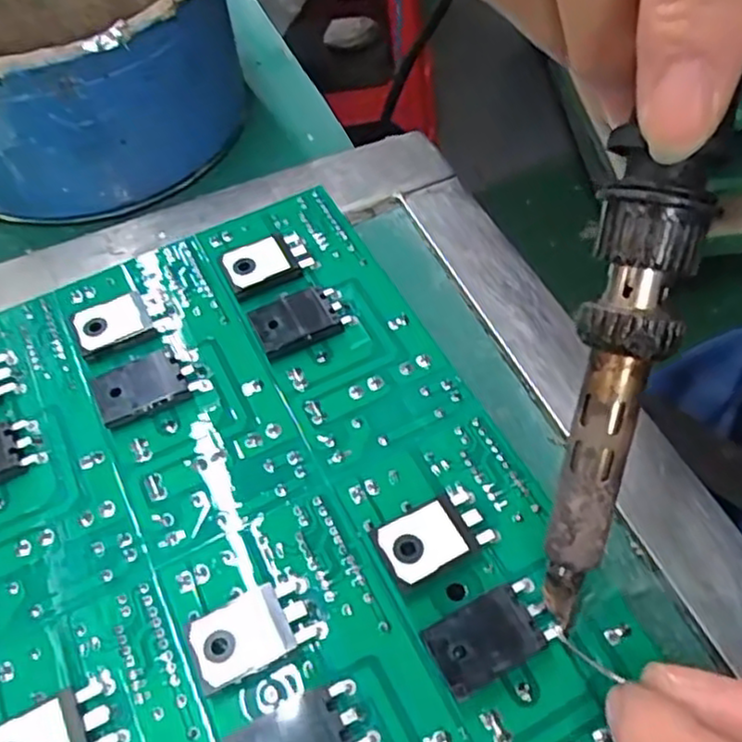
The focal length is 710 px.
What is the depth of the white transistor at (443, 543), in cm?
16.0
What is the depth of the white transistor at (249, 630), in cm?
15.0
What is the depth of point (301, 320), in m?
0.192
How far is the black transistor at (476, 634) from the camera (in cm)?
14.7
